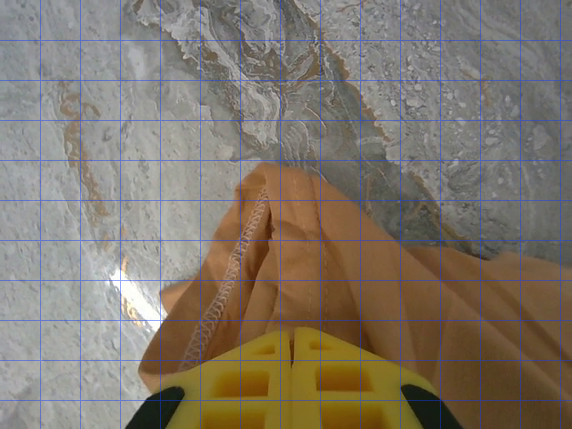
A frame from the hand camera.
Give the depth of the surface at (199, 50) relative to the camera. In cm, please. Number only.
16.6
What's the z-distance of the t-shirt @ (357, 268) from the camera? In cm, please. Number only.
10.1
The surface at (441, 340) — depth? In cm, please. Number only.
8.9
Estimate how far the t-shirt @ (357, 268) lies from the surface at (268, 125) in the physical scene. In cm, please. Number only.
8.9
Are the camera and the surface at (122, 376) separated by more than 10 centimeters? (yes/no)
Yes
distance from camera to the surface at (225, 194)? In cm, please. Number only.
16.2
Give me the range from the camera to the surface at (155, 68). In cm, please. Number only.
16.7
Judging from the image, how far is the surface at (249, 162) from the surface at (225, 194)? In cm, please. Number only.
1.9
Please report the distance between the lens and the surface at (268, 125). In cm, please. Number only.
16.2
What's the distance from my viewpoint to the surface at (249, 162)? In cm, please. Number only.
16.2
